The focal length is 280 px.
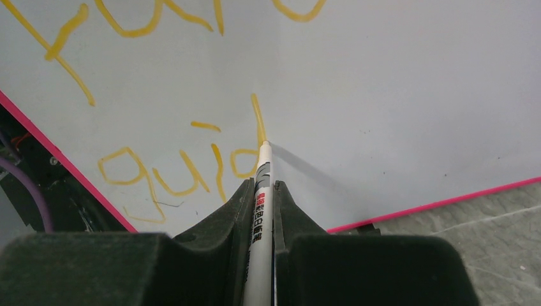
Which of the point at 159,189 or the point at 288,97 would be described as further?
the point at 159,189

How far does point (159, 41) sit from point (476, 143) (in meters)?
0.227

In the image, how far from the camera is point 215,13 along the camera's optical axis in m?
0.139

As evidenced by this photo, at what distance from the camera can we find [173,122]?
0.568 ft

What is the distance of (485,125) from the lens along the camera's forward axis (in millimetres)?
197

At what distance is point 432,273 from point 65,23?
177 mm

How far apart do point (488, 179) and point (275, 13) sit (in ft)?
0.733

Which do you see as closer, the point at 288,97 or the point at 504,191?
the point at 288,97

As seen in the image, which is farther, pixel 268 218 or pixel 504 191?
pixel 504 191

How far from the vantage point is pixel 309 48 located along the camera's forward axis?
15.4cm

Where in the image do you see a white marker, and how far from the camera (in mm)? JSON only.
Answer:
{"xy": [260, 210], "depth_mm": 120}

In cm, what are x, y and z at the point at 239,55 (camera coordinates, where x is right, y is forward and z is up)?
(-2.0, 15.2, 5.3)

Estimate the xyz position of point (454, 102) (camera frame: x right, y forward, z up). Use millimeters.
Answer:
(120, 183, 33)

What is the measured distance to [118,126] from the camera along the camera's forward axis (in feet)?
0.561

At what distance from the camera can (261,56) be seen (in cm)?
15.4

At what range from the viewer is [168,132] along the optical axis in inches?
6.97

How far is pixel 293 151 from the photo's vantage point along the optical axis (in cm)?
19.6

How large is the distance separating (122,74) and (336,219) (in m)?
0.196
